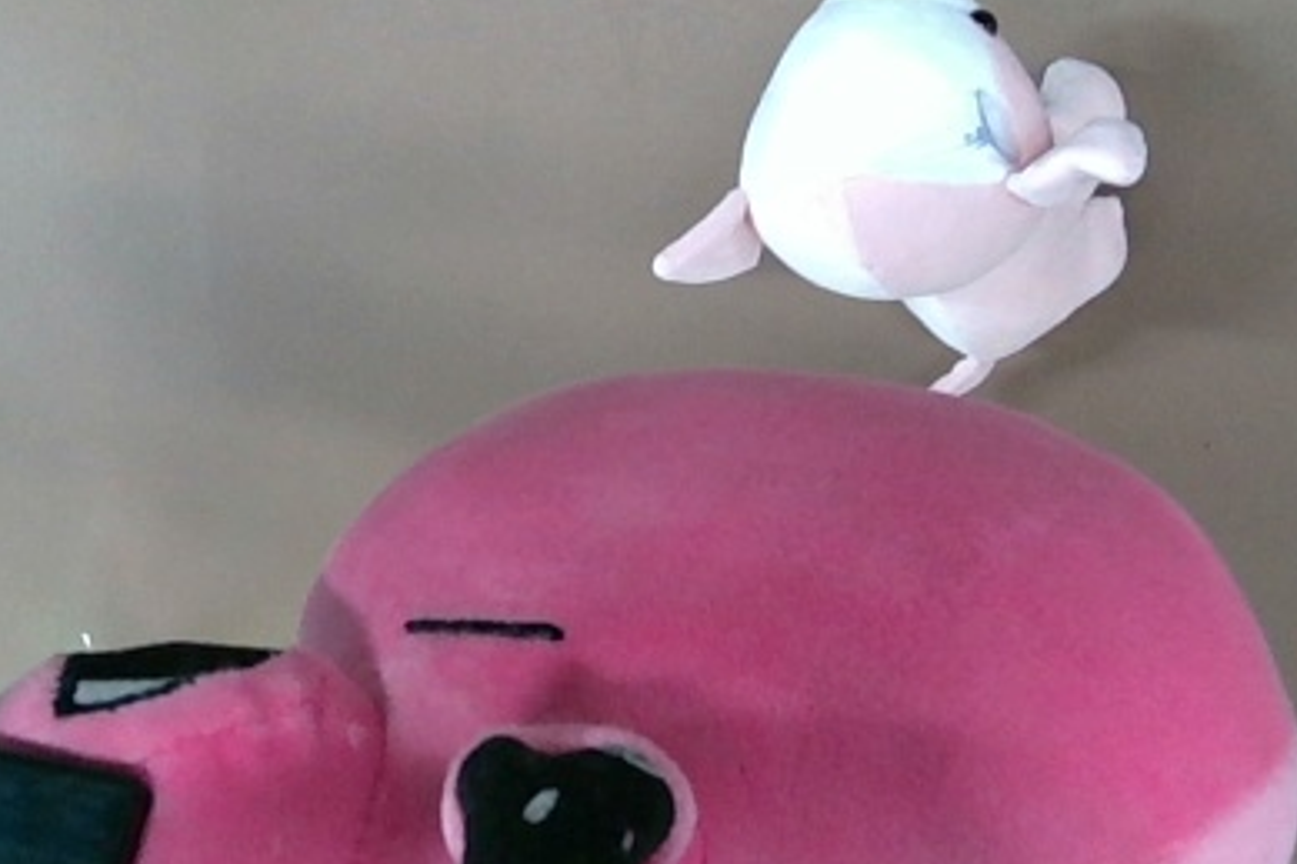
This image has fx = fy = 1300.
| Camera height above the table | 56 cm. |
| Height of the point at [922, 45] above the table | 15 cm. |
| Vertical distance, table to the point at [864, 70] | 16 cm. |
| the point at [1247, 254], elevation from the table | 0 cm. |
